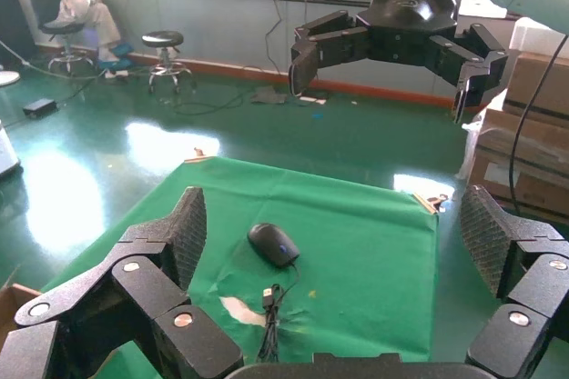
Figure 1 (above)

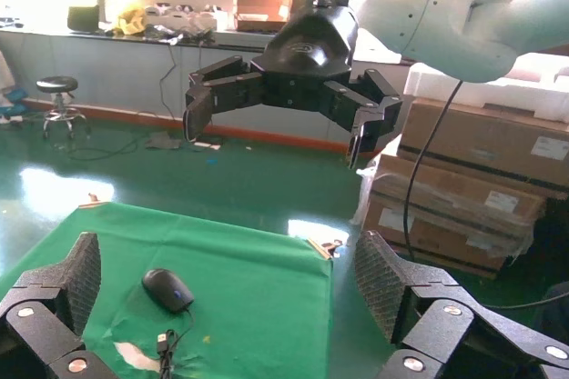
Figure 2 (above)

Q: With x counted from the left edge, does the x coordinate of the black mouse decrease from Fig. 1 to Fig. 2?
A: yes
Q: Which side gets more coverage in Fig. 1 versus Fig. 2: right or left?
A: left
